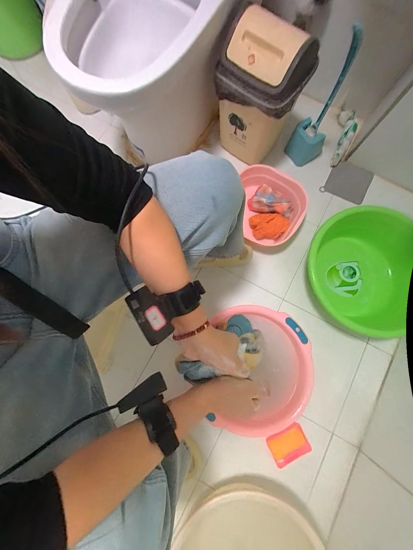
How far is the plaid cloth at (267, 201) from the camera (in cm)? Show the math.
Endpoints: (247, 202), (291, 207)
Real span: about 15.5 cm
Span in pixels = sqrt((291 - 247)^2 + (207 - 202)^2) = 44 px
Focal length: about 230 px
Depth = focal length * real span / span in pixels = 230 * 15.5 / 44 = 81.0 cm
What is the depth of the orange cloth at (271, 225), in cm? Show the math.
Endpoints: (249, 224), (289, 224)
Real span: about 14.5 cm
Span in pixels = 289 - 249 = 40 px
Depth = focal length * real span / span in pixels = 230 * 14.5 / 40 = 83.4 cm
